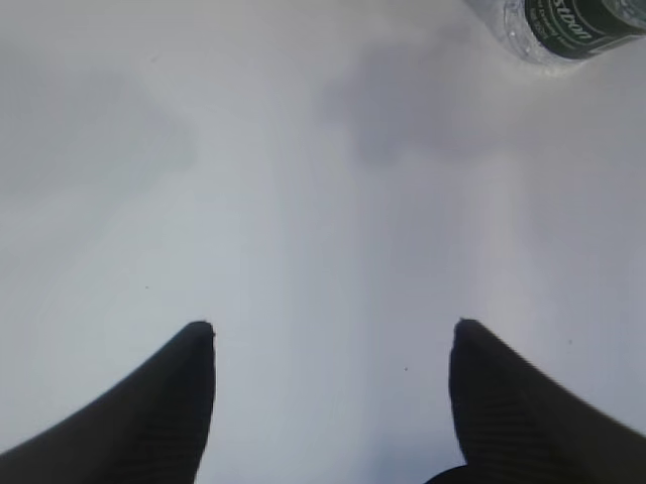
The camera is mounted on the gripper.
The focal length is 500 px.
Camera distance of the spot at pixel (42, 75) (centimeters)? 25.2 centimeters
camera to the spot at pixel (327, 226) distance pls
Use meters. 0.274 meters
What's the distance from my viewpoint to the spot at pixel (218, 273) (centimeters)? 27.0 centimeters
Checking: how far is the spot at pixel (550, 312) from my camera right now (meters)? 0.293 meters
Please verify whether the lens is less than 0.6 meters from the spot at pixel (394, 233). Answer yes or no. Yes
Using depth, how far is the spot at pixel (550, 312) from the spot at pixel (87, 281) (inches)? 10.2 inches
